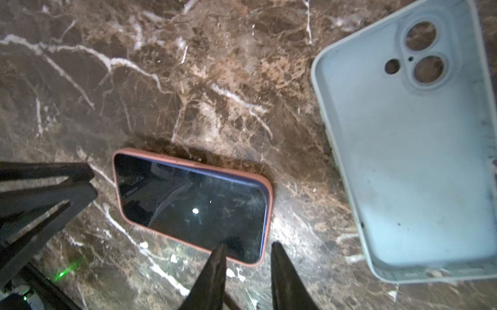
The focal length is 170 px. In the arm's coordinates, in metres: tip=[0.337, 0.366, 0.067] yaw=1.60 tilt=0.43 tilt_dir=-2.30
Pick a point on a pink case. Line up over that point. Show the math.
Pink case: at (269, 214)
Going straight down, the gripper lands at: (263, 214)
Gap right in the picture ≈ 0.004 m
Gap up in the picture ≈ 0.000 m
Picture right, in the arm's axes = (cos(yaw), sin(yaw)) = (cos(1.60), sin(1.60)) = (-0.029, 1.000)
Picture up, in the arm's axes = (-sin(yaw), cos(yaw)) = (-1.000, -0.029)
Move = gap right × picture right + gap up × picture up = 0.004 × (-0.029, 1.000) + 0.000 × (-1.000, -0.029) = (0.000, 0.004) m
Goal = tip + move = (0.337, 0.366) + (0.000, 0.004) = (0.337, 0.370) m
Length of the move = √(0.000² + 0.004²) = 0.004 m
Lined up already (within 0.02 m)? 0.004 < 0.02, so yes
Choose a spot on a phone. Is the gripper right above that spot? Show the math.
Phone: at (193, 204)
Going straight down, the gripper lands at: (263, 214)
Gap right in the picture ≈ -0.062 m
Gap up in the picture ≈ -0.001 m
Picture right, in the arm's axes = (cos(yaw), sin(yaw)) = (cos(1.60), sin(1.60)) = (-0.029, 1.000)
Picture up, in the arm's axes = (-sin(yaw), cos(yaw)) = (-1.000, -0.029)
Move = gap right × picture right + gap up × picture up = -0.062 × (-0.029, 1.000) + (-0.001) × (-1.000, -0.029) = (0.003, -0.062) m
Goal = tip + move = (0.337, 0.366) + (0.003, -0.062) = (0.340, 0.304) m
Length of the move = √(0.003² + (-0.062)²) = 0.062 m
Lined up (within 0.02 m)? 0.062 ≥ 0.02, so no
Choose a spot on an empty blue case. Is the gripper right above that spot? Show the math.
Empty blue case: at (403, 161)
Going straight down, the gripper lands at: (263, 214)
Gap right in the picture ≈ 0.086 m
Gap up in the picture ≈ 0.042 m
Picture right, in the arm's axes = (cos(yaw), sin(yaw)) = (cos(1.60), sin(1.60)) = (-0.029, 1.000)
Picture up, in the arm's axes = (-sin(yaw), cos(yaw)) = (-1.000, -0.029)
Move = gap right × picture right + gap up × picture up = 0.086 × (-0.029, 1.000) + 0.042 × (-1.000, -0.029) = (-0.044, 0.085) m
Goal = tip + move = (0.337, 0.366) + (-0.044, 0.085) = (0.293, 0.451) m
Length of the move = √((-0.044)² + 0.085²) = 0.096 m
Lined up (within 0.02 m)? 0.096 ≥ 0.02, so no
